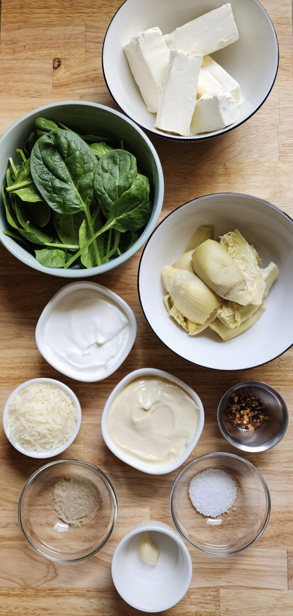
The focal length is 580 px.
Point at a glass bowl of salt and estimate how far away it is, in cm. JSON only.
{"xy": [220, 504], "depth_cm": 52.9}
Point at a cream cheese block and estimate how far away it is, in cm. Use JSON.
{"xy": [178, 93], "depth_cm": 46.8}
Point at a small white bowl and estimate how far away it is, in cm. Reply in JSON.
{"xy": [129, 458], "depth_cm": 51.0}
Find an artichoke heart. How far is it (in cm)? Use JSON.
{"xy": [245, 263], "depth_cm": 48.9}
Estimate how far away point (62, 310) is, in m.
0.512
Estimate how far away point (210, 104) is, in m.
0.465
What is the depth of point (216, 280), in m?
0.476
